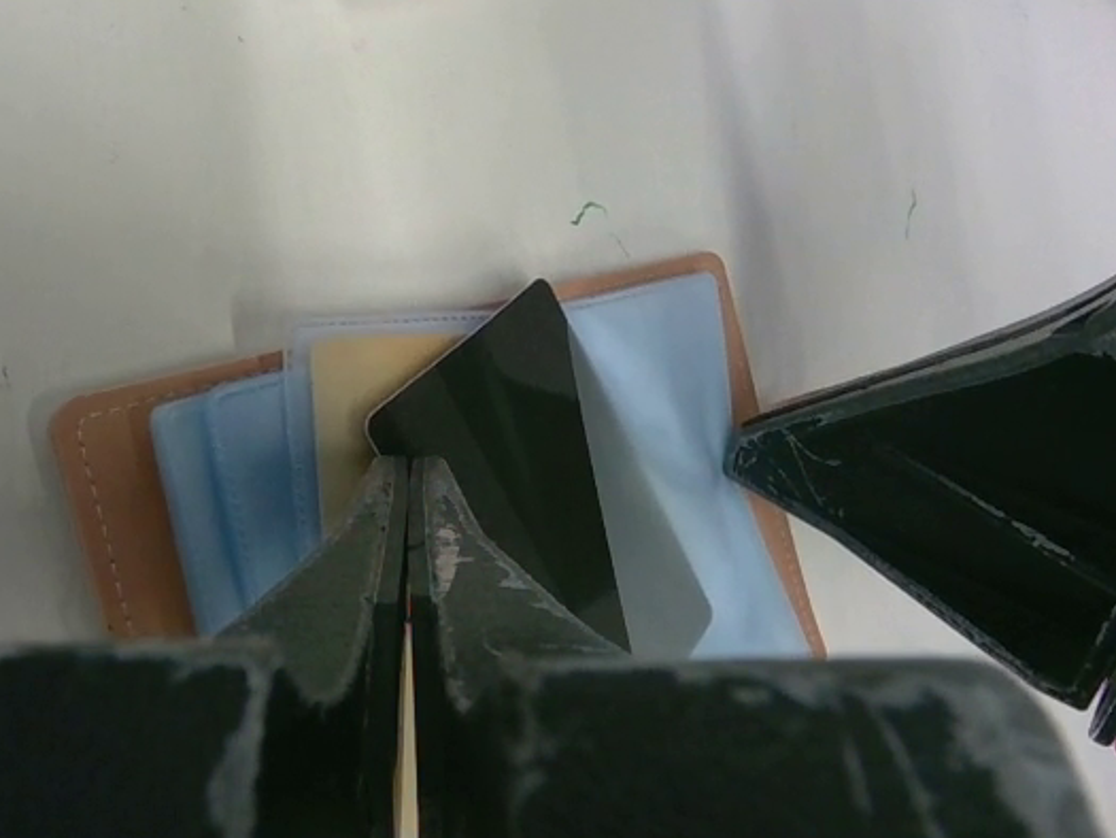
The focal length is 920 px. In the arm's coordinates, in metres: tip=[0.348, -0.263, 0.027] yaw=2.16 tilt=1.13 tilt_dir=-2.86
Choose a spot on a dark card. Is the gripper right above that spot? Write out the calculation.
Dark card: at (485, 413)
Spot straight below the gripper: (356, 480)
Error right in the picture: about 0.023 m
Error up in the picture: about 0.012 m
Picture right, in the arm's axes = (cos(yaw), sin(yaw)) = (cos(2.16), sin(2.16)) = (-0.556, 0.831)
Picture up, in the arm's axes = (-sin(yaw), cos(yaw)) = (-0.831, -0.556)
Move = error right * picture right + error up * picture up = 0.023 * (-0.556, 0.831) + 0.012 * (-0.831, -0.556) = (-0.023, 0.012) m
New position = tip + move = (0.348, -0.263) + (-0.023, 0.012) = (0.325, -0.251) m
Distance to move = sqrt((-0.023)^2 + 0.012^2) = 0.026 m
Lined up (within 0.02 m)? 0.026 >= 0.02, so no
